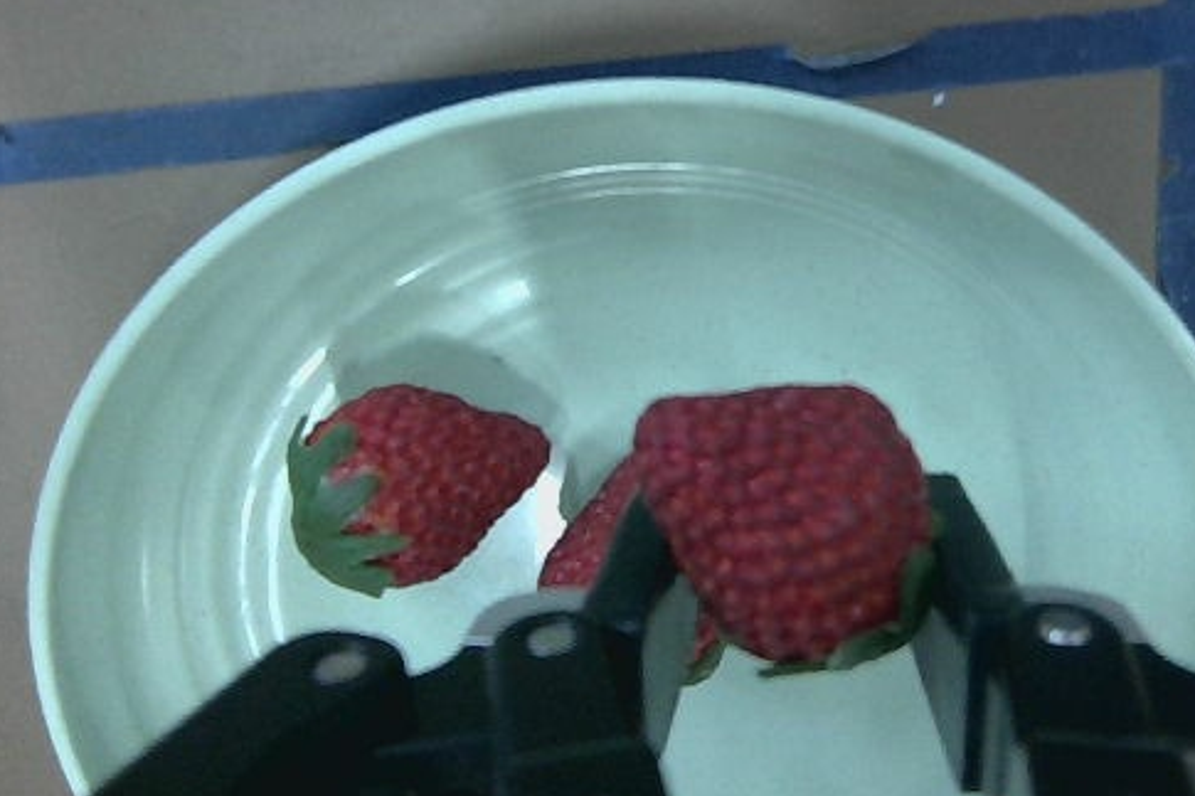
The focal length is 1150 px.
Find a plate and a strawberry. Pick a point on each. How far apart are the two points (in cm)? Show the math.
Plate: pixel (565, 255), depth: about 17.8 cm
Strawberry: pixel (407, 474), depth: about 16.6 cm
Gap in the image plane: about 3.8 cm
Depth gap = 17.8 - 16.6 = 1.2 cm
Total distance = sqrt(gap in the image plane^2 + depth gap^2) = sqrt(3.8^2 + 1.2^2) = 4.0 cm
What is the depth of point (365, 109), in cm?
17.9
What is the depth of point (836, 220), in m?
0.17
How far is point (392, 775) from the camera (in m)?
0.10
